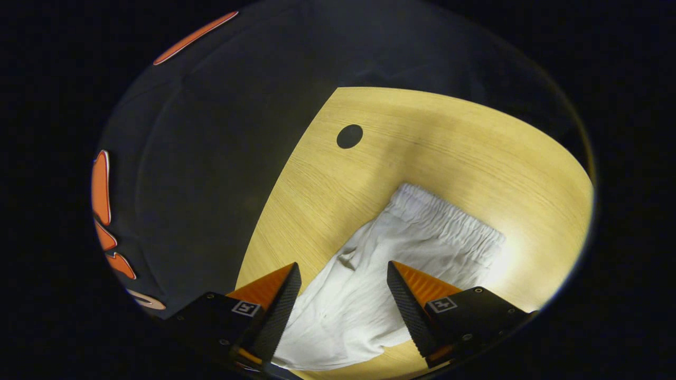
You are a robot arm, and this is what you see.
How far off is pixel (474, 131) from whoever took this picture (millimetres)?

174 millimetres.

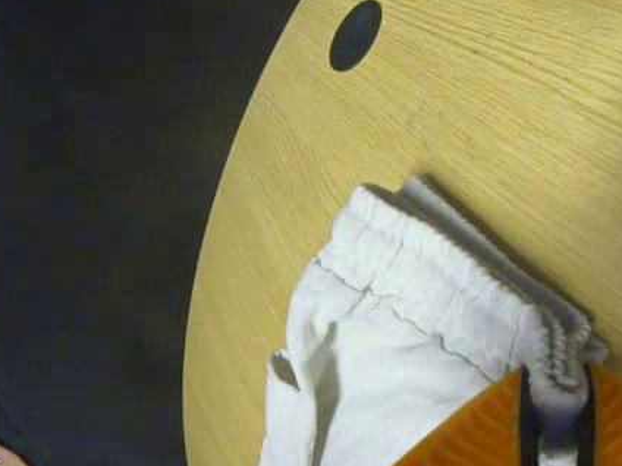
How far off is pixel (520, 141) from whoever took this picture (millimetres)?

177 millimetres.

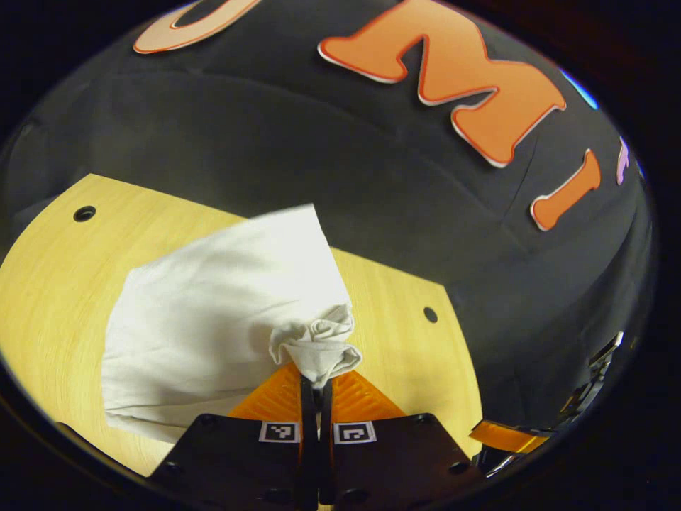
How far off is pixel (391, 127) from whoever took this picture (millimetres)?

280 millimetres.

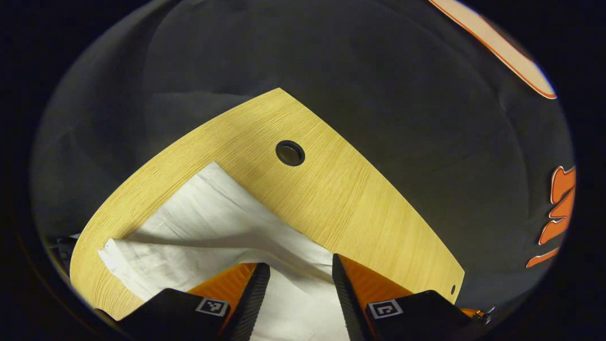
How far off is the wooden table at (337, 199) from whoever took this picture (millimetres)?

308 millimetres.

